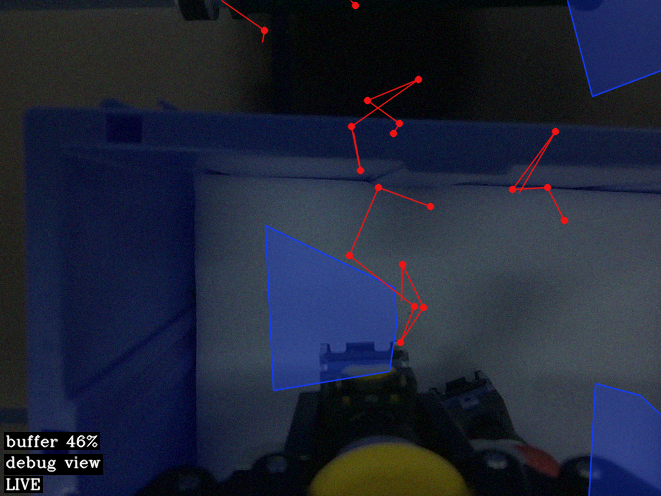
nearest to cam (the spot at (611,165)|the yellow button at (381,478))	The yellow button at (381,478).
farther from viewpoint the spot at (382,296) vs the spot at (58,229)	The spot at (382,296).
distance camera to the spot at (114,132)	0.14 m.
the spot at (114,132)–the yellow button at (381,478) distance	0.12 m.
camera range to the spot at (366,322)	0.25 m.
